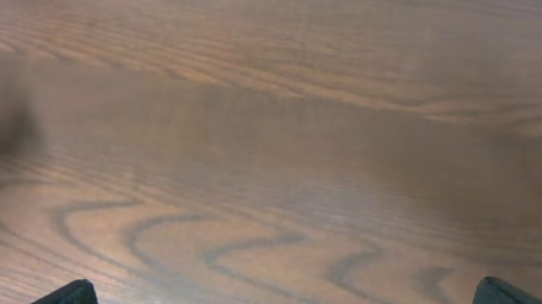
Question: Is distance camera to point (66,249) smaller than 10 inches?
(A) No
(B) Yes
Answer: (A) No

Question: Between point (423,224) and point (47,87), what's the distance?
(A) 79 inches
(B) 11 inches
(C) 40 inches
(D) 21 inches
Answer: (D) 21 inches

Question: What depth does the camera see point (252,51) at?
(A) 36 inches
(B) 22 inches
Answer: (B) 22 inches

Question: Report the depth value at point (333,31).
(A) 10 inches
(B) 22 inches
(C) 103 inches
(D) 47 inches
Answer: (B) 22 inches

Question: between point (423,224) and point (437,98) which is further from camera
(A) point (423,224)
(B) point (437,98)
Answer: (B) point (437,98)

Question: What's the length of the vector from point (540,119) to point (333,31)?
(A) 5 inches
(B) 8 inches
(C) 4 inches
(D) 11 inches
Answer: (D) 11 inches

